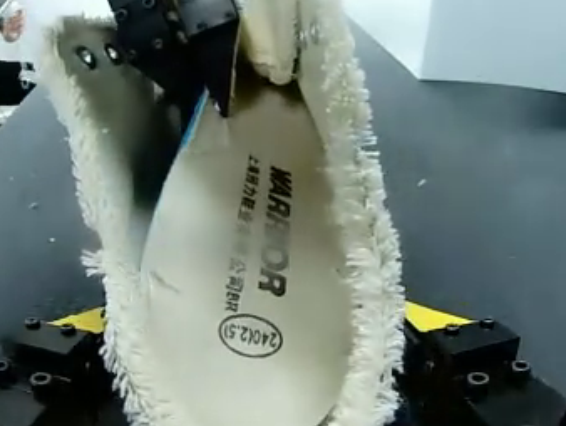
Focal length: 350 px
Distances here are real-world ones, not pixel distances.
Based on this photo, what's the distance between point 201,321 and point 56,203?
roughly 12.8 centimeters
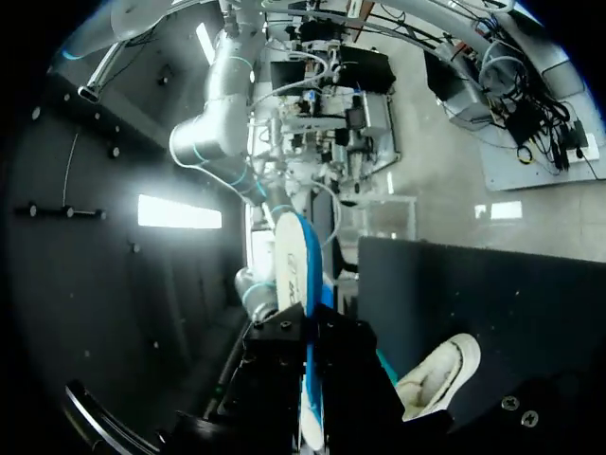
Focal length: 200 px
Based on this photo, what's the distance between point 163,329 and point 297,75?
roughly 375.2 centimeters
